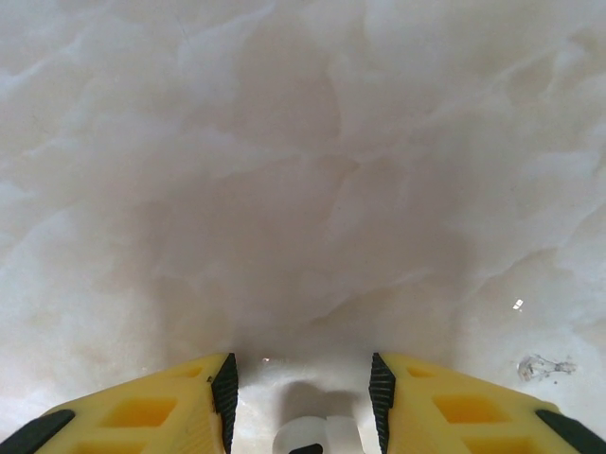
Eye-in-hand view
| range to point (318, 274) | 8.6 cm |
| range to point (284, 172) | 8.0 cm |
| point (423, 42) range from camera | 7.2 cm |
| line length point (266, 266) to point (318, 274) | 1.2 cm |
| point (284, 172) distance from point (423, 42) | 3.8 cm |
| point (192, 79) to point (365, 156) straight line | 3.9 cm |
| point (83, 124) range from camera | 7.8 cm |
